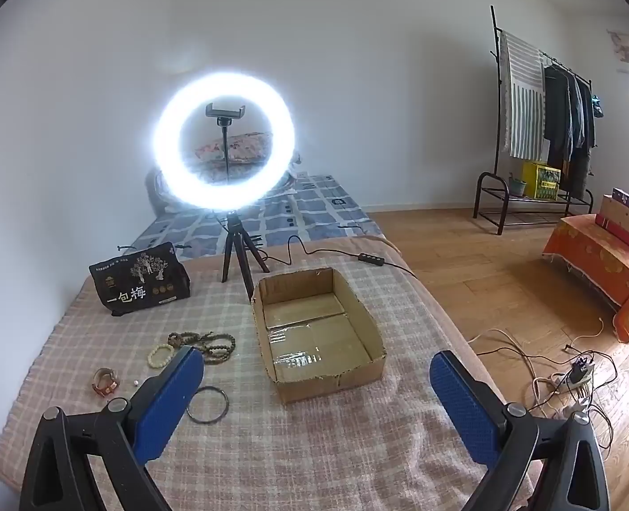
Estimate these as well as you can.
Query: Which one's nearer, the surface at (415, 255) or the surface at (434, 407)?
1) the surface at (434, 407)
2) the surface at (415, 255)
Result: 1
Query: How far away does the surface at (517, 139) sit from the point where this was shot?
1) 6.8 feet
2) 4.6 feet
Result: 2
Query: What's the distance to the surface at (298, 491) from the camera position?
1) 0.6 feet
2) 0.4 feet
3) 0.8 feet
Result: 3
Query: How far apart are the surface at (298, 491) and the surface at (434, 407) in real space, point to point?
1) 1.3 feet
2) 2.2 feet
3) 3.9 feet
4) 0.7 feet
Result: 4
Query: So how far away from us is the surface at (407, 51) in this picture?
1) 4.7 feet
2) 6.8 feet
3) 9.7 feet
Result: 1
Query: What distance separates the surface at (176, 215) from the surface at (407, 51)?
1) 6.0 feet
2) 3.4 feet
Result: 1
